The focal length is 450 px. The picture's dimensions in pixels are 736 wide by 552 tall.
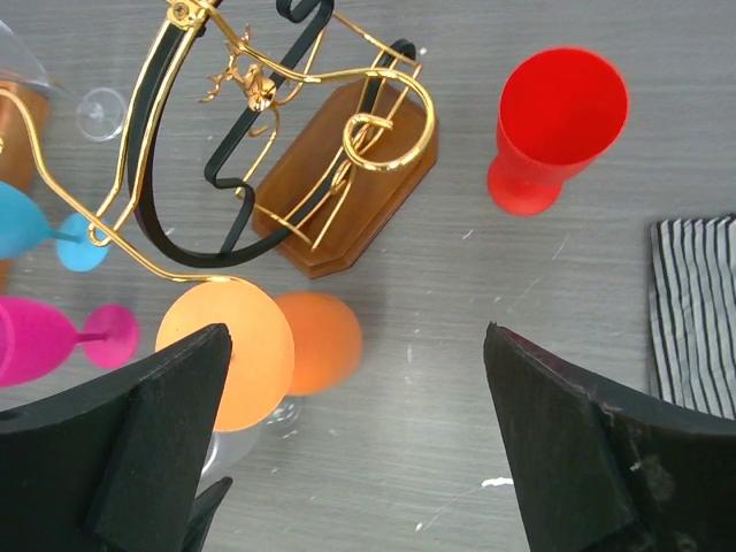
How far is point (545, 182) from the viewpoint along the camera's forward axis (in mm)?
353

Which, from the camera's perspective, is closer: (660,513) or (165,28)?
(660,513)

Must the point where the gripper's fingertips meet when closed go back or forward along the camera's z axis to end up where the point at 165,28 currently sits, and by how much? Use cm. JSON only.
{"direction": "forward", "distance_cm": 6.6}

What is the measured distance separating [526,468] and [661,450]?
5.5 cm

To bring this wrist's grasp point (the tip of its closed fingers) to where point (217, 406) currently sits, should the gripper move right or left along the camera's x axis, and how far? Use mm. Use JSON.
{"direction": "left", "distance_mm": 42}

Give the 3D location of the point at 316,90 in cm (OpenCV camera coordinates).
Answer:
(-5.1, -21.6, 51.0)

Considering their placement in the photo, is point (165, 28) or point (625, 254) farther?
point (625, 254)

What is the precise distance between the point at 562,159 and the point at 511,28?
0.654 ft

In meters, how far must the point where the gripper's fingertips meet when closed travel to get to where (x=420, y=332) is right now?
0.324

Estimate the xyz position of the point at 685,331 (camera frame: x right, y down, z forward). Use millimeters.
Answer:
(297, 46, 409)

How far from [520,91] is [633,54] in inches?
8.62

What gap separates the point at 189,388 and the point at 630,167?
476 millimetres

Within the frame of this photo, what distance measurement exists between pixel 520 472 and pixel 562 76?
0.981 feet

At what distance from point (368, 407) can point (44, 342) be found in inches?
11.98

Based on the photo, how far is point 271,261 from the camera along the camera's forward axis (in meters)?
0.499

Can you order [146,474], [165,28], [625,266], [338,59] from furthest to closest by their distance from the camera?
[338,59]
[625,266]
[165,28]
[146,474]

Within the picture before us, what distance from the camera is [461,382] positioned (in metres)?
0.454

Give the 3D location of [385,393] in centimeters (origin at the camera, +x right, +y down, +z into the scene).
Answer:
(2.5, 11.6, 46.5)

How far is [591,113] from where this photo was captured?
0.321m

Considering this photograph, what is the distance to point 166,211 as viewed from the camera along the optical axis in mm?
528

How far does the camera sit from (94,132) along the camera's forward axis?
552 millimetres

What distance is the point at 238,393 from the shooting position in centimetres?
22.3

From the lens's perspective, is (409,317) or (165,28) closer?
(165,28)

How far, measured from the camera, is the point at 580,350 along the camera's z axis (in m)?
0.438

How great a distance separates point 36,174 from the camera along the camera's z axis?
0.563 m

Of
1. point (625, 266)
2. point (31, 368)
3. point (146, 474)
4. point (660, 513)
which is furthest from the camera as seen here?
point (625, 266)

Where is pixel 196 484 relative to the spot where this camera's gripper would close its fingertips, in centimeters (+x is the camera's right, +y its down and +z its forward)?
(-4.2, 3.7, -2.9)
